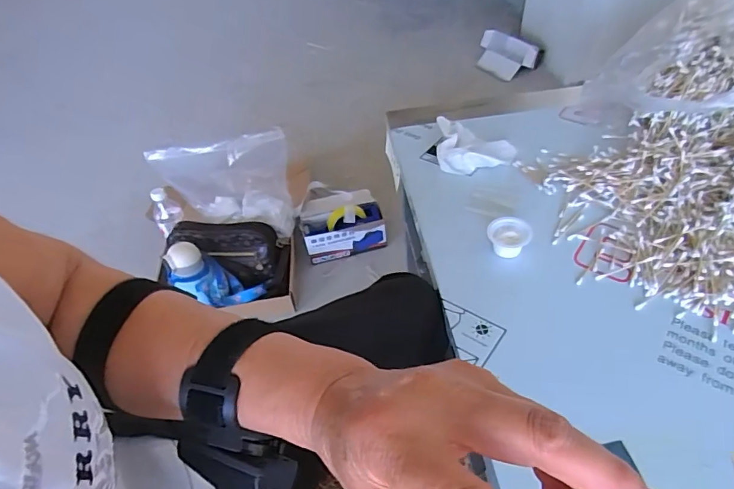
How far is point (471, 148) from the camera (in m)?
0.71
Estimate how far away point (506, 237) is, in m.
0.57
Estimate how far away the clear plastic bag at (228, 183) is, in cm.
108.6
